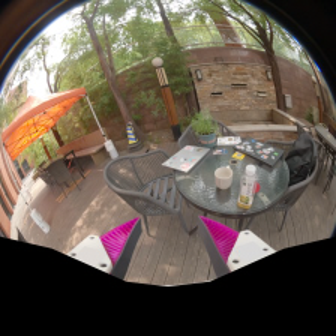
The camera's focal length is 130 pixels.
Input: What's the distance to the potted plant at (203, 126) from the camera position (m)? Tell me briefly.
Output: Close to 0.94 m.
Input: At what distance from the camera does the wooden deck at (165, 248) appear (m)? Tell me briefly.
Output: Its depth is about 1.12 m.
Input: Would you say the stone wall at (233, 83) lies more than 4.8 m from where the camera is? Answer yes or no.
Output: No.
